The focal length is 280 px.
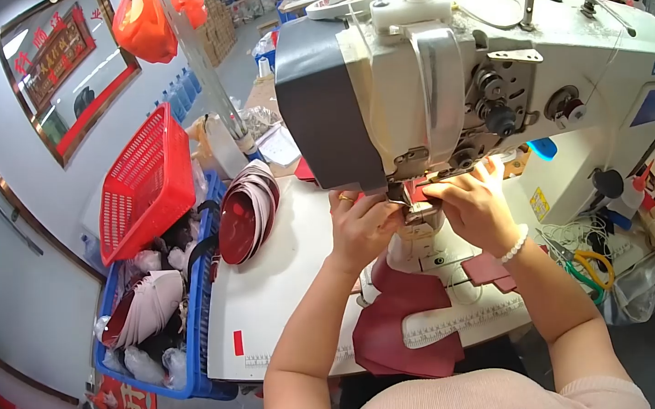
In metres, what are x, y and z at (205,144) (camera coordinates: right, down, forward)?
(-0.344, -0.161, 0.721)

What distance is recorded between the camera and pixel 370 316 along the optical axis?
43.7 cm

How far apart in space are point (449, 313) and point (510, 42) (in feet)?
1.343

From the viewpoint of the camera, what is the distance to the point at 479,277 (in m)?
0.425

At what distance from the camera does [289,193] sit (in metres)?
0.699

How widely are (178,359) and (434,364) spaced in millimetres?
481

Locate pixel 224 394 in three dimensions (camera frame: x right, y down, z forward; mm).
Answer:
(-245, 414, 488)

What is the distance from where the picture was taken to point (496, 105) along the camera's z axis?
0.530 ft

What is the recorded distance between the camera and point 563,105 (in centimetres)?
15.3

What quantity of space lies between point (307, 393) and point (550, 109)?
398mm

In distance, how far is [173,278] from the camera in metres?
0.519

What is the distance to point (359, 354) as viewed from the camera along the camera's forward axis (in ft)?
1.355

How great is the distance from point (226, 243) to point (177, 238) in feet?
0.541

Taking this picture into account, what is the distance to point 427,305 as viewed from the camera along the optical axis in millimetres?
412

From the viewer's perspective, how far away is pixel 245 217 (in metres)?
0.685

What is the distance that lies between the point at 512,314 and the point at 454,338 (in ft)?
0.364

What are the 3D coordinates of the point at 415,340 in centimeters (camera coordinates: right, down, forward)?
(13.6, 22.4, 40.5)

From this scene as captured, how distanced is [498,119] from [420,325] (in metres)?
0.370
